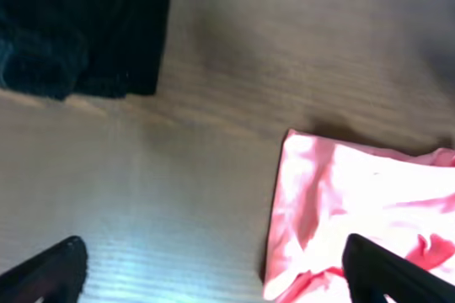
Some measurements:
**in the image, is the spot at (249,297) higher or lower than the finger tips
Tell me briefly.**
In the image, the spot at (249,297) appears lower than the finger tips.

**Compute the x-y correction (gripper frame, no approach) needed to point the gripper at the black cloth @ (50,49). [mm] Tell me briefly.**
You'd move 136 mm left and 49 mm up.

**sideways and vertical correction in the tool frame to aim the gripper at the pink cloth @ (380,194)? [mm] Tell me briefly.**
Move 165 mm right and 79 mm down.

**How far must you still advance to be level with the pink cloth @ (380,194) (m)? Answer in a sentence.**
Counting only the direction the gripper points, the pink cloth @ (380,194) is ahead of the jaw tips by 0.147 m.

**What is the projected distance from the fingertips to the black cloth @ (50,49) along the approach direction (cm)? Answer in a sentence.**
Ignoring sideways offset, the black cloth @ (50,49) is ahead of the fingertips along the approach axis by 17.7 cm.

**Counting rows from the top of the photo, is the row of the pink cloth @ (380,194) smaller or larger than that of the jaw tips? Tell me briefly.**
The row number is smaller for the pink cloth @ (380,194).

